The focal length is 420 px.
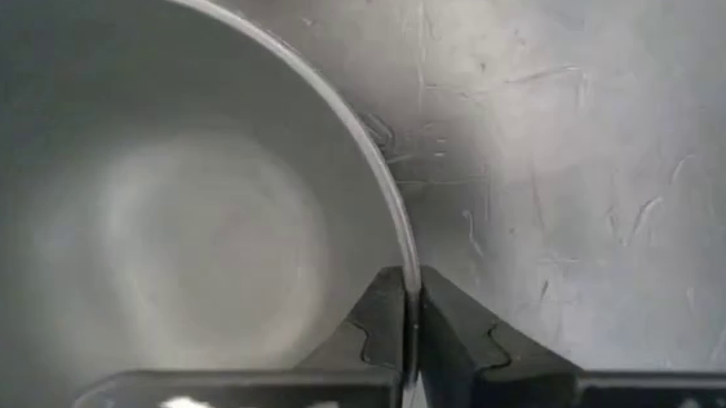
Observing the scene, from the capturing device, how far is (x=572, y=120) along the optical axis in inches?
6.31

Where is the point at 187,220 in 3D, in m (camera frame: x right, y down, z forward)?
(-0.062, 0.006, 0.148)

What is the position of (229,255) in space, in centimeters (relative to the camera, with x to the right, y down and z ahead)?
(-4.8, 1.8, 14.9)

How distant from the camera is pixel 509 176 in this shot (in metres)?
0.17

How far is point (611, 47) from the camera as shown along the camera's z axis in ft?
0.51

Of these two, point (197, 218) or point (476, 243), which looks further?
point (476, 243)

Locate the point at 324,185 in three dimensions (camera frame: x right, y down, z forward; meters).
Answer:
(-0.012, -0.006, 0.134)

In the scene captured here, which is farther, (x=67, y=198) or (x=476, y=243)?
(x=476, y=243)

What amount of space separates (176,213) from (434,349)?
10.8 cm

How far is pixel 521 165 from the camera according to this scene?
165 mm

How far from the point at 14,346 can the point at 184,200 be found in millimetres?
72

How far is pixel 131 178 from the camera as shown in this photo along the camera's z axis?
144 mm

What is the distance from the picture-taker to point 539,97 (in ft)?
0.53

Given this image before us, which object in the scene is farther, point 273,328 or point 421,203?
point 421,203

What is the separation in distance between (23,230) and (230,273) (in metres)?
0.07

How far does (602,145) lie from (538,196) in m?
0.03

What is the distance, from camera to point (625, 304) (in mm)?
168

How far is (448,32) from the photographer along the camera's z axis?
0.528 ft

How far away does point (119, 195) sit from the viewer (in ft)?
0.48

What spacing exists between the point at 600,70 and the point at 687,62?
0.03 m

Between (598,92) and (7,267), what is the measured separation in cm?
21.7
